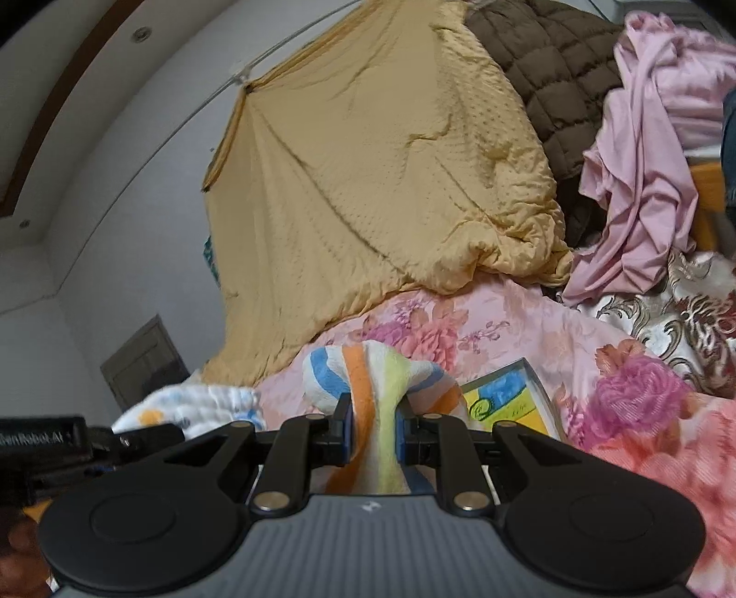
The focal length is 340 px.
The actual distance between the spot at (150, 361) and the spot at (584, 176) is close to 2.11 meters.
The range from the camera to the spot at (253, 440) is 0.09 meters.
For the spot at (274, 215) versus the spot at (150, 361), the deeper object is the spot at (150, 361).
The spot at (342, 330) is at a depth of 0.79 meters.
The camera's distance to the spot at (584, 176) comes out to 0.49 meters.
In this photo, of the spot at (424, 425) and the spot at (337, 231), the one closer to the camera is the spot at (424, 425).
